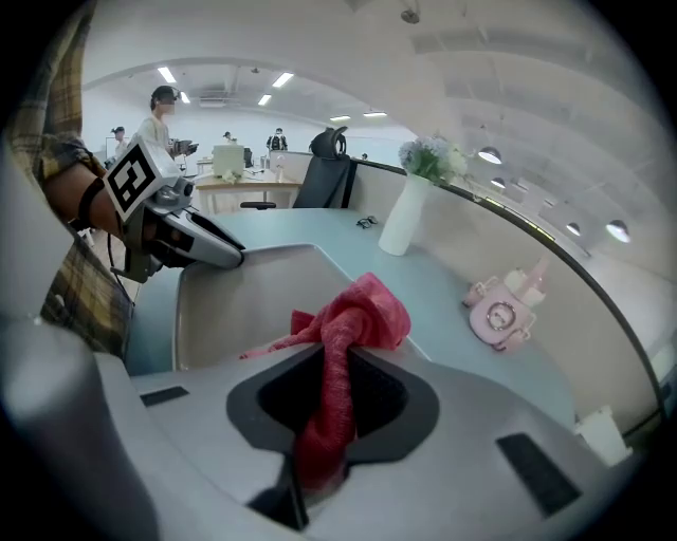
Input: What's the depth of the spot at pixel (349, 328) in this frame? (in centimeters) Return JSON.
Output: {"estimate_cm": 10.3}
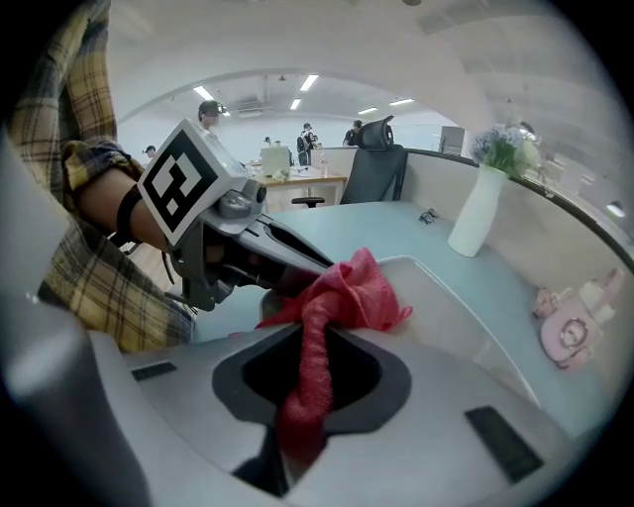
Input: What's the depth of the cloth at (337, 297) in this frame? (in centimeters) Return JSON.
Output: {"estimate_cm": 11.0}
